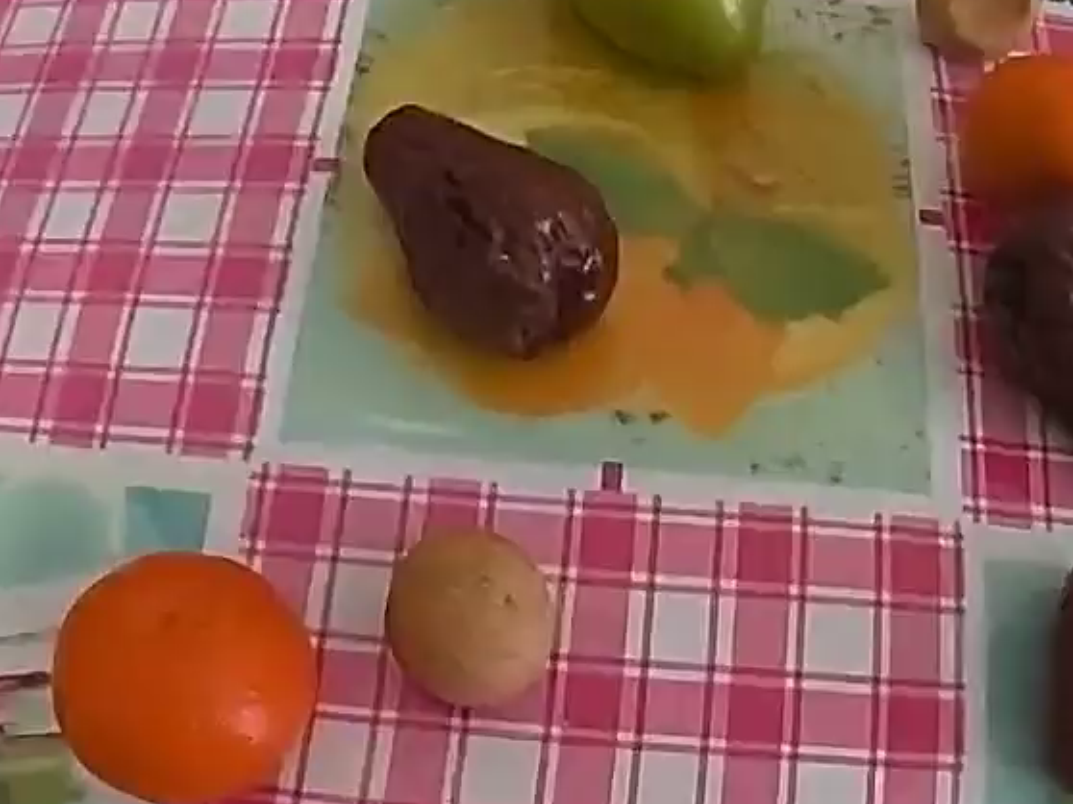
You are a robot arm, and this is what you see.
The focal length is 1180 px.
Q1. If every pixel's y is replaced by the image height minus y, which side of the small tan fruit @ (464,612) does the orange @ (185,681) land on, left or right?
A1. left

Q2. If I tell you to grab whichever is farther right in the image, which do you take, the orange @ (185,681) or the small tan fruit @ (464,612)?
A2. the small tan fruit

